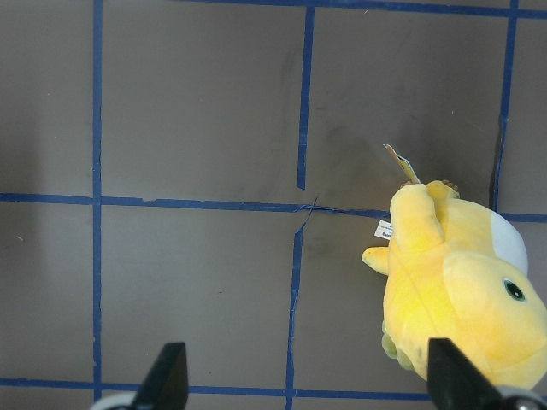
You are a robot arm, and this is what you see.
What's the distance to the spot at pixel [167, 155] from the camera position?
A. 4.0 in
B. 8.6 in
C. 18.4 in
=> C. 18.4 in
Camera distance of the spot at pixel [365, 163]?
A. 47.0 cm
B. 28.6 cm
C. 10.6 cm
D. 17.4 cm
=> A. 47.0 cm
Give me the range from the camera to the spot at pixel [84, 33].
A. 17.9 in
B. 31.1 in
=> A. 17.9 in
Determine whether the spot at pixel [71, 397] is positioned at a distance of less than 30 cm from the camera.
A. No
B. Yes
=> A. No
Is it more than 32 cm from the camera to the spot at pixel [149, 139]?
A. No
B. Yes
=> B. Yes
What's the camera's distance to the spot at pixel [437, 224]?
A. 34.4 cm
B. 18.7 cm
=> A. 34.4 cm
